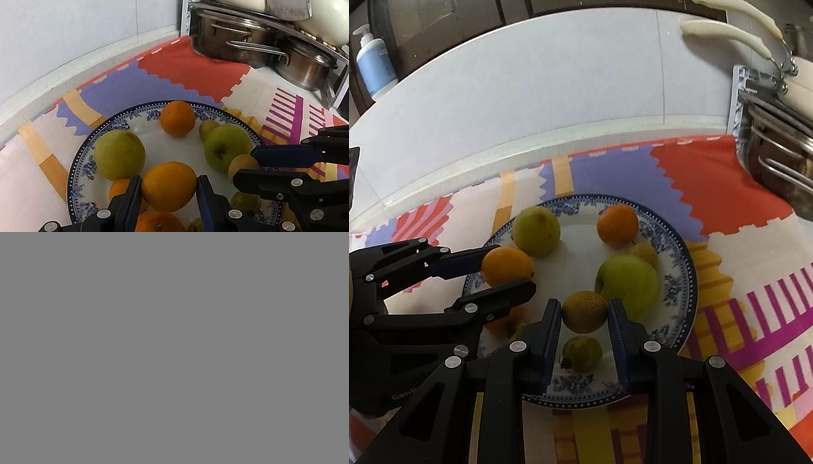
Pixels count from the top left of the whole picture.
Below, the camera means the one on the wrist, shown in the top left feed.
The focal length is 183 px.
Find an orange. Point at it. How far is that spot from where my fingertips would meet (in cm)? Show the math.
Where the fingertips would meet: at (168, 181), depth ~ 13.1 cm
Orange: at (168, 187), depth ~ 10.0 cm
Ahead = object depth - fingertip depth = 10.0 - 13.1 = -3.1 cm
Right of the fingertips ~ 0.0 cm
Down from the fingertips ~ -0.5 cm
Straight-line distance = sqrt(ahead**2 + right**2 + down**2) = sqrt((-3.1)**2 + 0.0**2 + (-0.5)**2) = 3.1 cm
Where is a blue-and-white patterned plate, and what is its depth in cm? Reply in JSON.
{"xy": [75, 169], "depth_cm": 16.7}
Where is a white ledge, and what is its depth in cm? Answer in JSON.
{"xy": [51, 80], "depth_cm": 22.3}
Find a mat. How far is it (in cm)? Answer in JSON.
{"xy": [195, 69], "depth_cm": 33.9}
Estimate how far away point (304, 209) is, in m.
0.06
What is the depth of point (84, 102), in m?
0.26
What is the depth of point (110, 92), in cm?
27.4
